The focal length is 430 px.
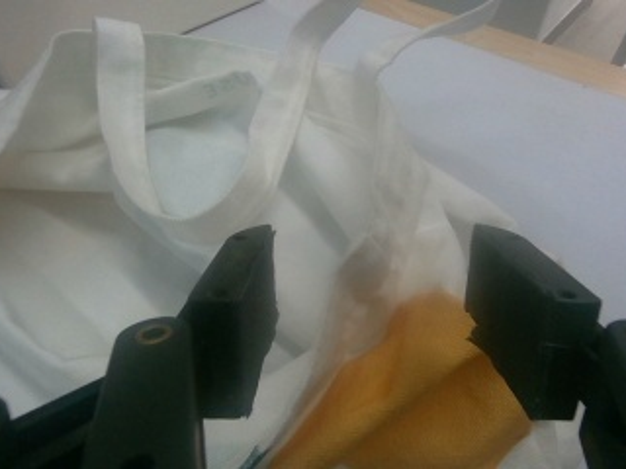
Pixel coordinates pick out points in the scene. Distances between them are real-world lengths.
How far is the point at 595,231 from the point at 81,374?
0.944 feet

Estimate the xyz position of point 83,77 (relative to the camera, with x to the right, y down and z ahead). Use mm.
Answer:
(-127, -87, 241)

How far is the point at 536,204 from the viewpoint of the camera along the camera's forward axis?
263 mm

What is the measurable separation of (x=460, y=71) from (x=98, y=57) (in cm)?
28.6

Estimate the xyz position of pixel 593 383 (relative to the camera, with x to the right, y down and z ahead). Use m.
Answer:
(0.045, 0.024, 0.066)

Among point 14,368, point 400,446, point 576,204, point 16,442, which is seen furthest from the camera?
point 576,204

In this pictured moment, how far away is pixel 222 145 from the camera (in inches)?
10.59

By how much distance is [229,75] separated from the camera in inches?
10.03

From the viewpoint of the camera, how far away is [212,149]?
268mm

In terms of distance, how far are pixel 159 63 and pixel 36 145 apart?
84mm

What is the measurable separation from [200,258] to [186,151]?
0.077 meters

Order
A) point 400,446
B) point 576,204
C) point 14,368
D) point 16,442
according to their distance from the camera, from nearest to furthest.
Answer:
point 16,442 → point 400,446 → point 14,368 → point 576,204

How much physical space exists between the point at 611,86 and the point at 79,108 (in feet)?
1.454

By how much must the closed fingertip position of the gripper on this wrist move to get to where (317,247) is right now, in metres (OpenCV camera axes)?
(-0.011, 0.000, 0.118)

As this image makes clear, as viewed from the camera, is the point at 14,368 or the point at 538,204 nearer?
the point at 14,368

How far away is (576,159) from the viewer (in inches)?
11.41

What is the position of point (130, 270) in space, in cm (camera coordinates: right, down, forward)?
(-9.8, 2.0, 23.4)

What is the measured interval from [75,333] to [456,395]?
0.181 m

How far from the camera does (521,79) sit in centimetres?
35.9

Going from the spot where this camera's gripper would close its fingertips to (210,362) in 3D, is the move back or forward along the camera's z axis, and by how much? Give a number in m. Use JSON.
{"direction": "back", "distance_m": 0.037}

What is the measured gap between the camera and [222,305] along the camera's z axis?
7.2cm

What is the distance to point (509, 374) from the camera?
0.264 feet

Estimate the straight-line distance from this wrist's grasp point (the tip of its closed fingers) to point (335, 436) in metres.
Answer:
0.062

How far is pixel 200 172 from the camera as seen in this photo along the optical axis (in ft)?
0.856

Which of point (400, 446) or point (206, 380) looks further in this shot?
point (400, 446)

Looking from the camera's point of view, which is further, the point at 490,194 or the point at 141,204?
the point at 490,194

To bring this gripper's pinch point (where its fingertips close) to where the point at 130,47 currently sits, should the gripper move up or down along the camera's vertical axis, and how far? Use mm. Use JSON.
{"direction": "up", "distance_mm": 104}
